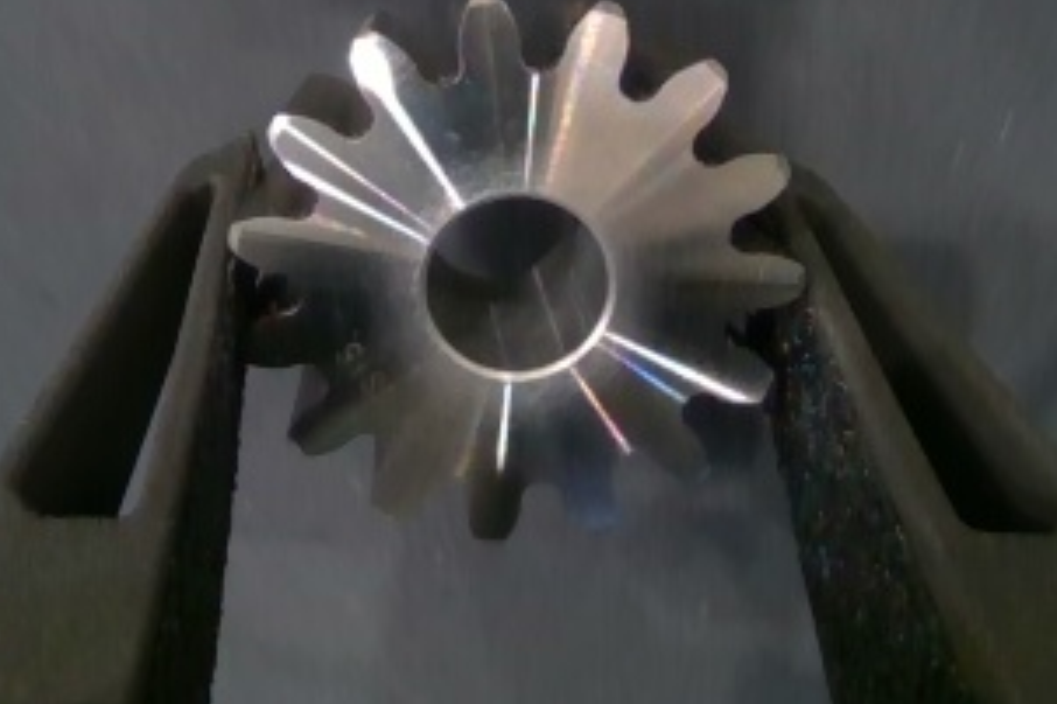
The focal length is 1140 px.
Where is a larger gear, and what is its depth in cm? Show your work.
Location: (488, 201)
Endpoints: (310, 324), (785, 166)
Apparent size = √((785 − 310)² + (324 − 166)²) = 501 px
Real size ≈ 5.0 cm
Distance = focal length × real size ÷ apparent size = 1140 × 5.0 ÷ 501 = 11.4 cm
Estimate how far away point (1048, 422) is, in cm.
16.1
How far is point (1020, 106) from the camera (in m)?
0.148
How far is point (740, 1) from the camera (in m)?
0.146
